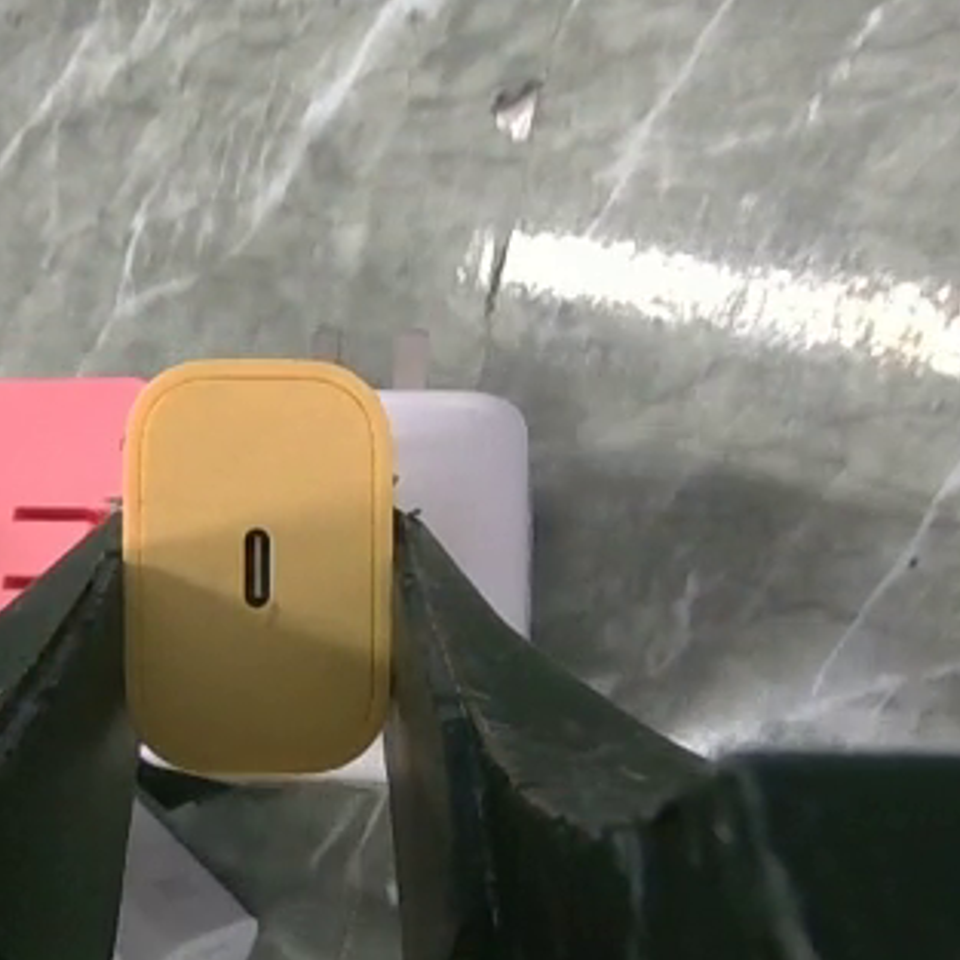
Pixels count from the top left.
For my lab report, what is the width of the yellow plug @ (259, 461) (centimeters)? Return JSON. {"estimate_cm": 2.7}
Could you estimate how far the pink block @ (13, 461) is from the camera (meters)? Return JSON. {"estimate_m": 0.222}
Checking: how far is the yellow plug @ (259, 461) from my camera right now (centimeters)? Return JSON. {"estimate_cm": 12.4}
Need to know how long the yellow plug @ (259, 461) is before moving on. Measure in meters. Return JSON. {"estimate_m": 0.044}
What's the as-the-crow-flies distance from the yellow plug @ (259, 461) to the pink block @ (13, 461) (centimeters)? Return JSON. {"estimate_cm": 10.9}
